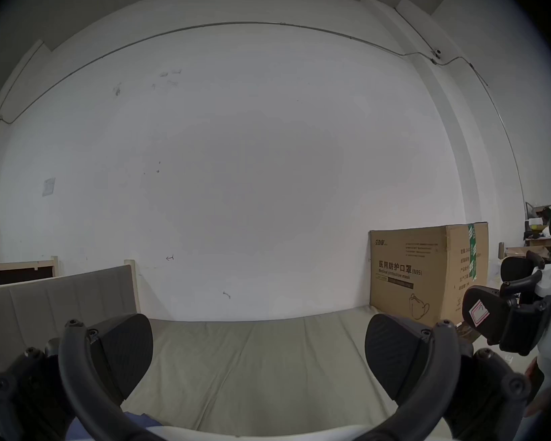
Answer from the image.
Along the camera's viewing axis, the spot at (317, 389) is 42.5cm out.
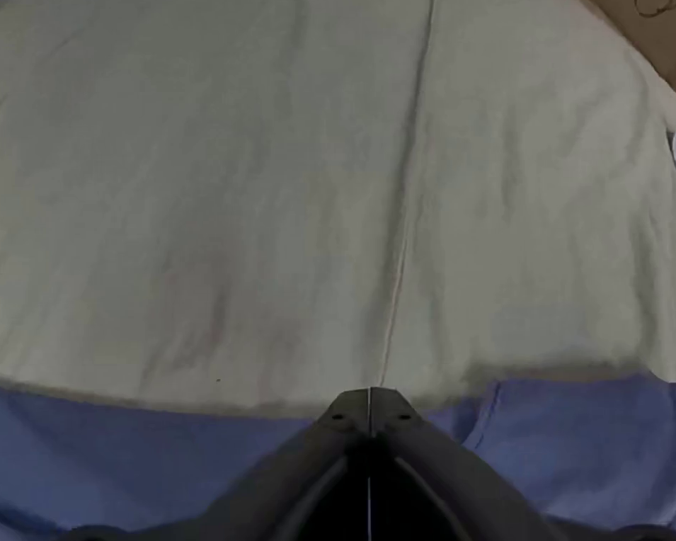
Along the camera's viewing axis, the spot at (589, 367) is 21.6cm out.
